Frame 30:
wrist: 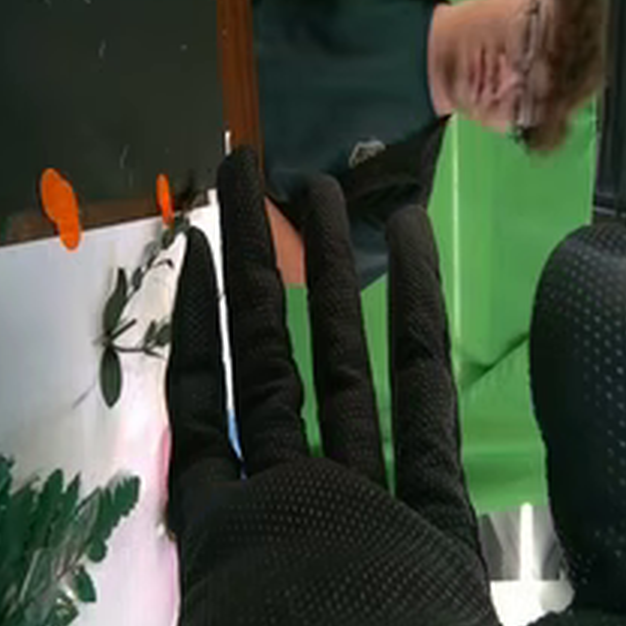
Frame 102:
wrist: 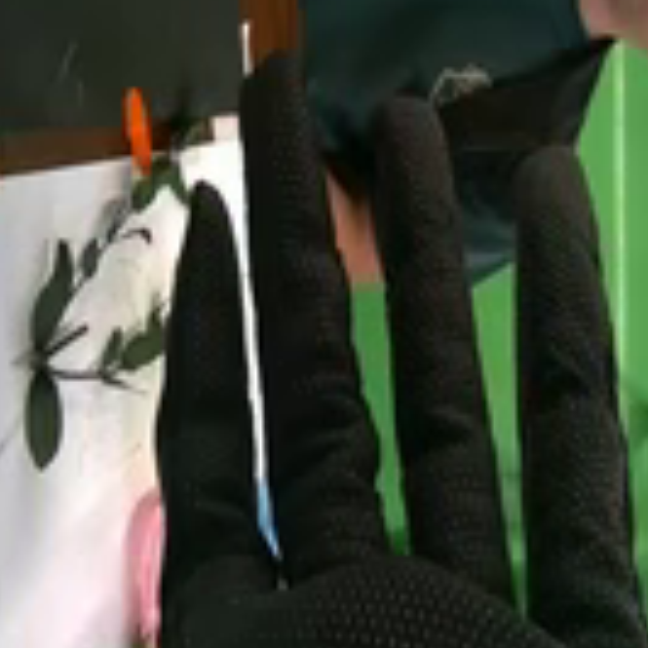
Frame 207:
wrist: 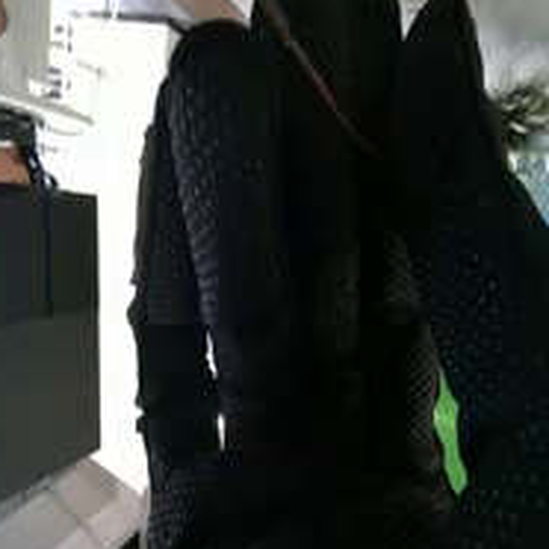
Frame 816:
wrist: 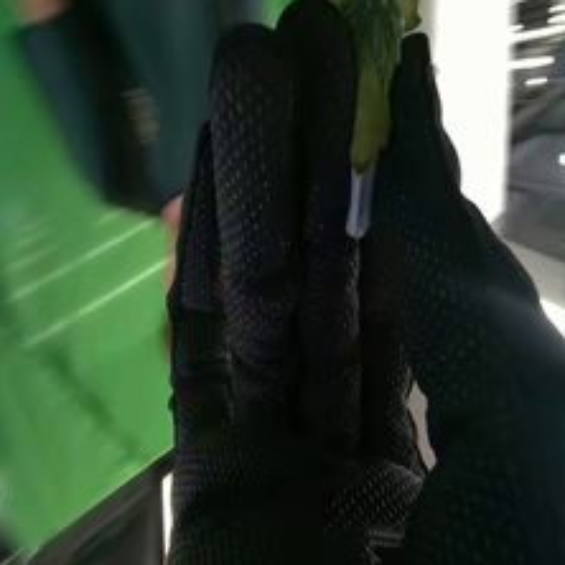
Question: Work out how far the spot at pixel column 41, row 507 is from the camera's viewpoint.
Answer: 1205mm

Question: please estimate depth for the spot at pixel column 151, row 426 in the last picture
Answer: 1352mm

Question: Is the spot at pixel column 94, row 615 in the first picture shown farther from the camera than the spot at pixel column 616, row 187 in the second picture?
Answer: No

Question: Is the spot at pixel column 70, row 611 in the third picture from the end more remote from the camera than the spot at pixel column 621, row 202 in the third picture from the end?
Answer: No

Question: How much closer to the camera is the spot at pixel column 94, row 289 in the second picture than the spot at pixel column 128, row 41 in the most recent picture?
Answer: 387mm

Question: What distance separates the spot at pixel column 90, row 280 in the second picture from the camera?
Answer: 211mm

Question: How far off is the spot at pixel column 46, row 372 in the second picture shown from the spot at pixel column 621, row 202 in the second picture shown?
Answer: 1335mm

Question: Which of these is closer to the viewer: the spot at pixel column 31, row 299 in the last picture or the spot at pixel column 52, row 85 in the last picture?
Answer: The spot at pixel column 52, row 85 in the last picture

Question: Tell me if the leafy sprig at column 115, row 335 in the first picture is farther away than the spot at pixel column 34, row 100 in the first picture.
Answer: Yes

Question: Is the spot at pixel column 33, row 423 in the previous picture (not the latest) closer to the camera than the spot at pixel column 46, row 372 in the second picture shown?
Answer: No

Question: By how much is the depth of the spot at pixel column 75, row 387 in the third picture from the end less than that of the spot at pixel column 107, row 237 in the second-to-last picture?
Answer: 2850mm

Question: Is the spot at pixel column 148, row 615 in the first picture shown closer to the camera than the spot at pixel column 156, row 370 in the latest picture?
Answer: Yes

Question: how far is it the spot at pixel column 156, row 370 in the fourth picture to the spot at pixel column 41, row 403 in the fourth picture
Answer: 417mm

